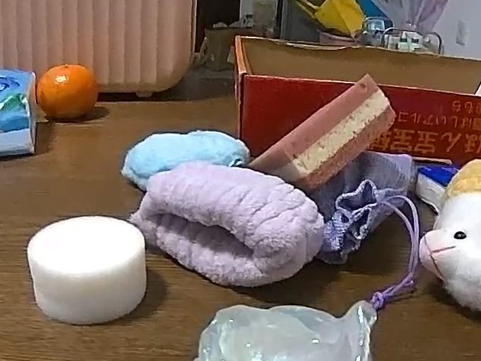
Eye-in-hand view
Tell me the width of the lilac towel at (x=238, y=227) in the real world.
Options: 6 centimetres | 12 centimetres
6 centimetres

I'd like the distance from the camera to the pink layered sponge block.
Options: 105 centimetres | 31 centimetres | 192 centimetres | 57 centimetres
31 centimetres

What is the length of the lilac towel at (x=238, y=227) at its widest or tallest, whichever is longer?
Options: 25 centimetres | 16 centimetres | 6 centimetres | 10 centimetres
10 centimetres

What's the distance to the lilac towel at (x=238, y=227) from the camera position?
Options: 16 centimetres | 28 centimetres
28 centimetres

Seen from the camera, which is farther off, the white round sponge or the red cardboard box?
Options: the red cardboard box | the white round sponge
the red cardboard box

